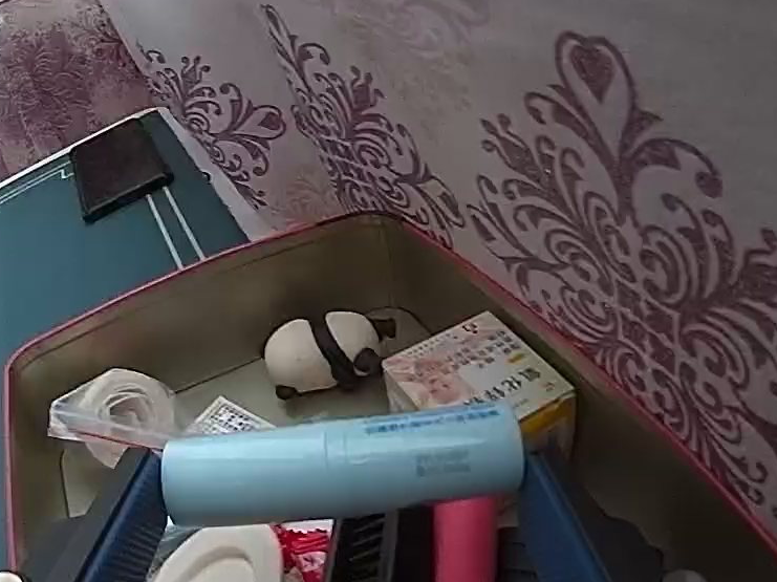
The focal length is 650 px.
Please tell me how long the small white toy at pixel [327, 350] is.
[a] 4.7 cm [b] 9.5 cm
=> a
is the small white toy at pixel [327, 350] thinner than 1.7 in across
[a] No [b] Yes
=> b
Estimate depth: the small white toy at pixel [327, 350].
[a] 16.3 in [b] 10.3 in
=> b
